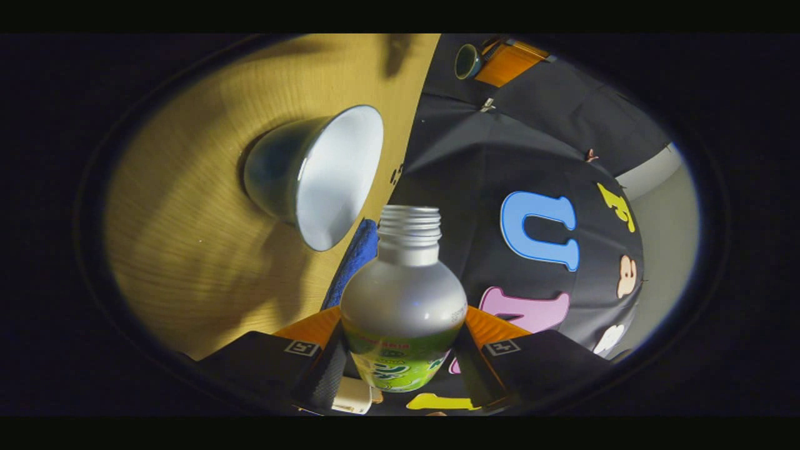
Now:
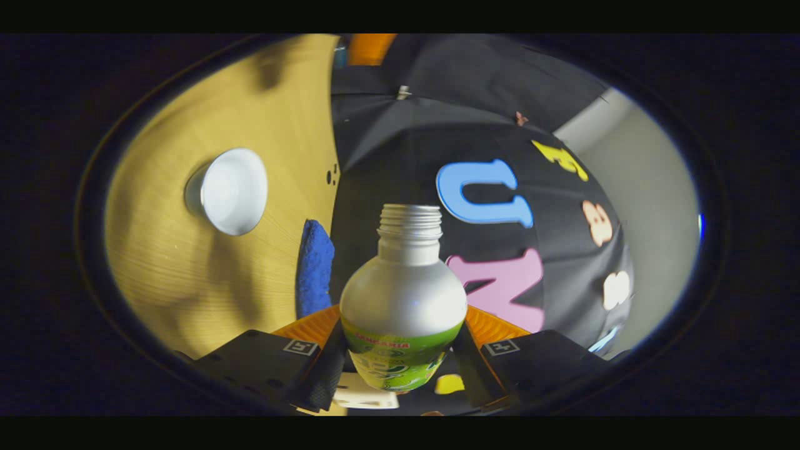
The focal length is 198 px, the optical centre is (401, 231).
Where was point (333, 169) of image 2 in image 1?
[399, 168]
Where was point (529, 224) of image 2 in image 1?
[573, 268]
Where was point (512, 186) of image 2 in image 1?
[570, 227]
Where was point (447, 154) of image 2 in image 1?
[516, 180]
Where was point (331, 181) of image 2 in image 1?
[393, 180]
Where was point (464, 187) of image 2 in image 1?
[526, 219]
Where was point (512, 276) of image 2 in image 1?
[538, 315]
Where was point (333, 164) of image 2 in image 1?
[400, 163]
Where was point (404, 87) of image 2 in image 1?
[490, 100]
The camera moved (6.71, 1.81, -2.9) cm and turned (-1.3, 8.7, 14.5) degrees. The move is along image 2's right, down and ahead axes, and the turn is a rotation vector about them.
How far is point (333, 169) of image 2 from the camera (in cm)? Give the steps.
Match in image 1: (399, 168)
Lens distortion: too large to triangulate
Depth by eye: about 56.2 cm
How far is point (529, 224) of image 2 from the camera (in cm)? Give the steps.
Match in image 1: (573, 268)
Lens distortion: too large to triangulate
Depth by eye: about 54.2 cm
